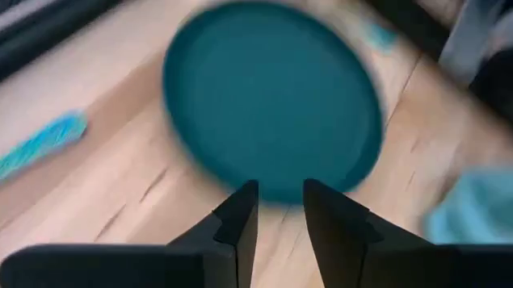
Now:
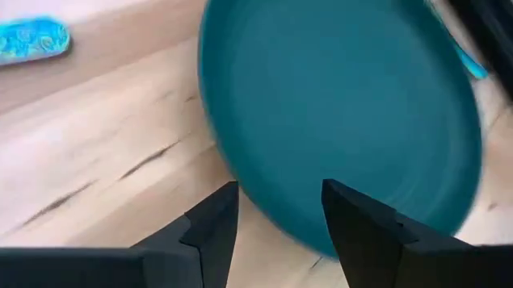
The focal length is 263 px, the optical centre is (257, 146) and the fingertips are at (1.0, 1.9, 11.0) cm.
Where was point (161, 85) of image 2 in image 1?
[148, 133]
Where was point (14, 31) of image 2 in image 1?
[54, 130]
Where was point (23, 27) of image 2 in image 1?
[59, 127]
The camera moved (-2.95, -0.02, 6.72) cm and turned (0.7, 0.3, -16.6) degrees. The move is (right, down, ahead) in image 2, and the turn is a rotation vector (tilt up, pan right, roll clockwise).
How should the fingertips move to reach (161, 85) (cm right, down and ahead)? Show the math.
In image 1: (148, 133)
Lens distortion: small
With the camera's turn undone = (148, 133) rotated by (-0.7, -0.3, 16.6) degrees = (154, 105)
Shift in y = 105 - 85 = 20 px
Pixels from centre = 105 - 146 = -41 px
Depth = (focal length * move down - pixels from centre * move ahead) / shift = (263 * (-0.02) - (-41) * 6.72) / 20 = (-5.26 - (-275.52)) / 20 = 270.26 / 20 = 13.5 cm
Right of the camera = (x - centre x) * depth / focal length = (161 - 257) * 13.5 / 263 = -4.9 cm
Down from the camera = (y - centre y) * depth / focal length = (85 - 146) * 13.5 / 263 = -3.1 cm
From the fingertips = (right, down, depth) - fingertips = (-4.9, -3.1, 13.5) - (1.0, 1.9, 11.0) = (-5.9, -5.0, 2.5) cm
Between the fingers? no
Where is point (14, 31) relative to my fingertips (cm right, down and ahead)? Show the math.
In image 1: (54, 130)
Lens distortion: small
With the camera's turn undone = (54, 130) rotated by (-0.7, -0.3, 16.6) degrees = (65, 76)
Shift in x = 65 - 14 = 51 px
Pixels from centre = 65 - 257 = -192 px
Depth = (focal length * move right - pixels from centre * move ahead) / shift = (263 * (-2.95) - (-192) * 6.72) / 51 = (-775.85 - (-1290.24)) / 51 = 514.39 / 51 = 10.1 cm
Right of the camera: about -9.5 cm
Down from the camera: about -4.5 cm
From the fingertips = (right, down, depth) - fingertips = (-9.5, -4.5, 10.1) - (1.0, 1.9, 11.0) = (-10.5, -6.4, -0.9) cm
Between the fingers? no
